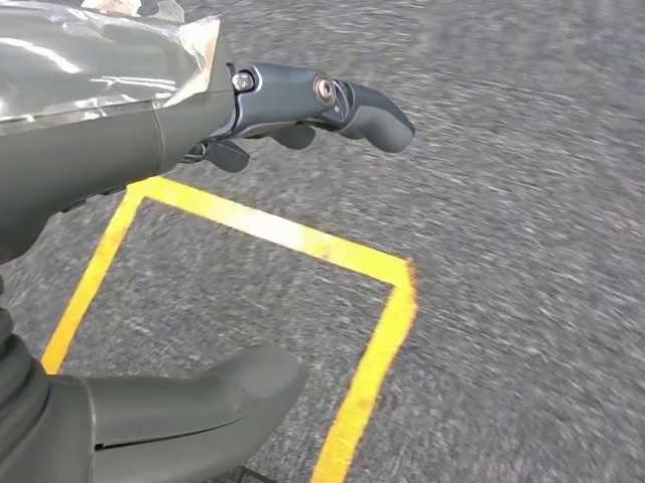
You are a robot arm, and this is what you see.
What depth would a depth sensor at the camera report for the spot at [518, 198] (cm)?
43.1 centimeters

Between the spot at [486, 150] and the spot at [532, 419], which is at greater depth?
the spot at [486, 150]

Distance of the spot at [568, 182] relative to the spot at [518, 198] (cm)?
5.1 centimeters

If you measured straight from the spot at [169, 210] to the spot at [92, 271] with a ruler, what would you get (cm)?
9.9 centimeters

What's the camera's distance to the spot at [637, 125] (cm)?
43.7 centimeters

